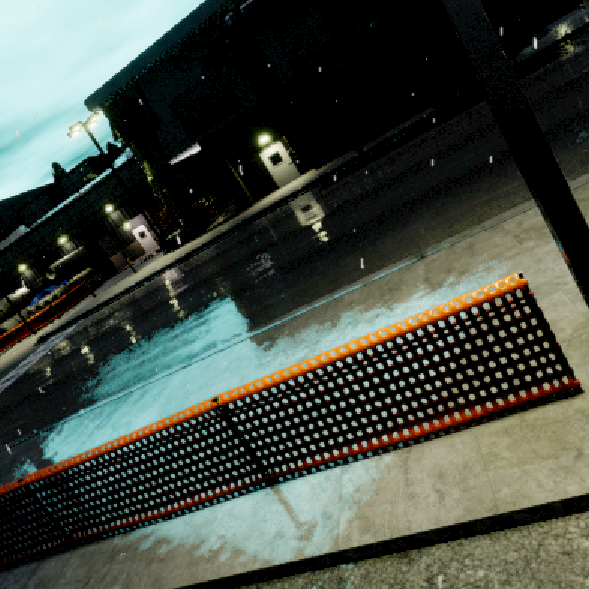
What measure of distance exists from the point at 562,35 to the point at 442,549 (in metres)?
23.0

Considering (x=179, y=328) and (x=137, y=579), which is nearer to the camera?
(x=137, y=579)

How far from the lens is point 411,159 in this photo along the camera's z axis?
1670cm

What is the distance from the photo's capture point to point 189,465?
5218 millimetres

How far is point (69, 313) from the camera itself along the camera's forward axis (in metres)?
33.3

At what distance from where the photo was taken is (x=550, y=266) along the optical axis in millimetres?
5987

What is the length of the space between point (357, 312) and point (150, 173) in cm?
2453

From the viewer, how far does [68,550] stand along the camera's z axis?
606 centimetres

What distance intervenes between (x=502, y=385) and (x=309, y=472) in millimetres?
1996

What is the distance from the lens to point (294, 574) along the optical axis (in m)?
4.23

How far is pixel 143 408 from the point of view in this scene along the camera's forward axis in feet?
29.5

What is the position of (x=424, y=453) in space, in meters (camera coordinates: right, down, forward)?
(1.09, 1.36, 4.45)

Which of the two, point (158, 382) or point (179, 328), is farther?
point (179, 328)

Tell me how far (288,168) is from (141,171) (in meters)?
16.7

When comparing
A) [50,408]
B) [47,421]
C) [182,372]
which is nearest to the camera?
[182,372]

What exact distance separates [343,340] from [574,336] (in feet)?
9.78

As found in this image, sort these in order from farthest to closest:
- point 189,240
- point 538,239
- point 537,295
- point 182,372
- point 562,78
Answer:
point 189,240, point 562,78, point 182,372, point 538,239, point 537,295

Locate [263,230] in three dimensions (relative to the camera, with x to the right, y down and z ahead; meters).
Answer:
(-1.48, -2.86, 20.77)

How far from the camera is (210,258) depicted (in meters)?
21.9

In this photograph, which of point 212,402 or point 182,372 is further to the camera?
point 182,372

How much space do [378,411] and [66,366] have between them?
1684cm

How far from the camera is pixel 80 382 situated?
1465 centimetres

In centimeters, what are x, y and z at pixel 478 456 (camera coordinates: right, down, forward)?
(143, 127, 414)
